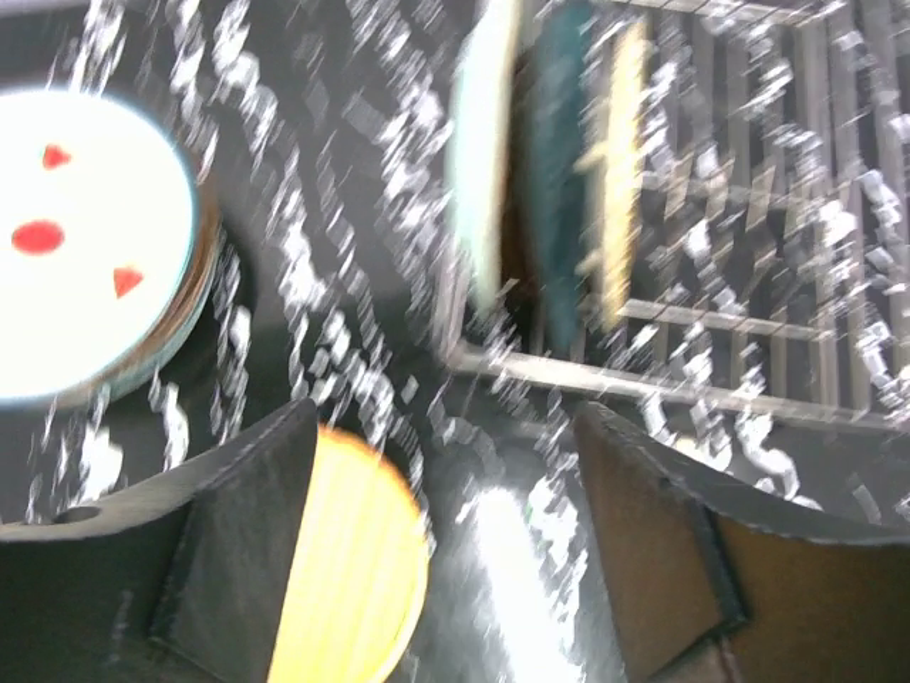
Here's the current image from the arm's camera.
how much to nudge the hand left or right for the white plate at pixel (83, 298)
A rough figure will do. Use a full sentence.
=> In the left-right direction, the white plate at pixel (83, 298) is displaced from the claw by 0.24 meters to the left.
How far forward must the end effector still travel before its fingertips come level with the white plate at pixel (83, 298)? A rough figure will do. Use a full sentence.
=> The axial distance from the jaws to the white plate at pixel (83, 298) is 0.17 meters.
